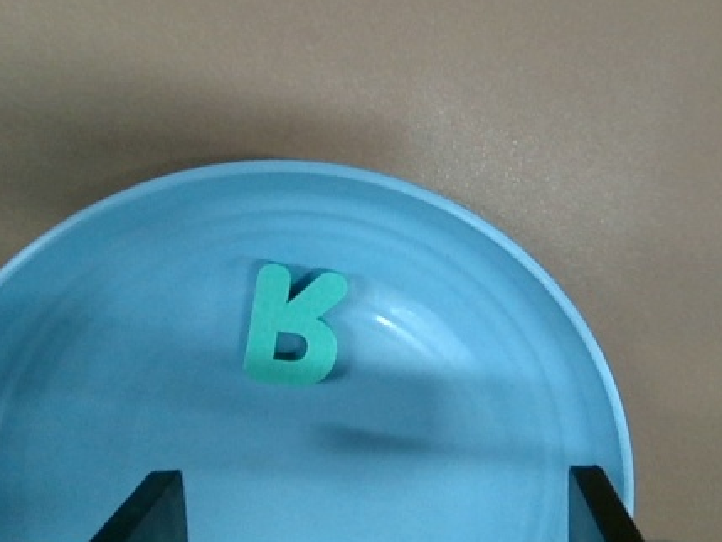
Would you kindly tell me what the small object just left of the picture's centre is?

It is a teal-green letter R, seen flipped upside down.

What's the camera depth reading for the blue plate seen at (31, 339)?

18.2 centimeters

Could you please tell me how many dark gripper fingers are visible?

There are two dark gripper fingers visible.

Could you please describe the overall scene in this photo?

A round blue plate rests on a plain tan-brown surface, with a single teal-green letter R lying upside down (flipped vertically) on it. Two dark gripper fingers reach in from the bottom edge of the photo.

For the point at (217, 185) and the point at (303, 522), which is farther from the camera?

the point at (303, 522)

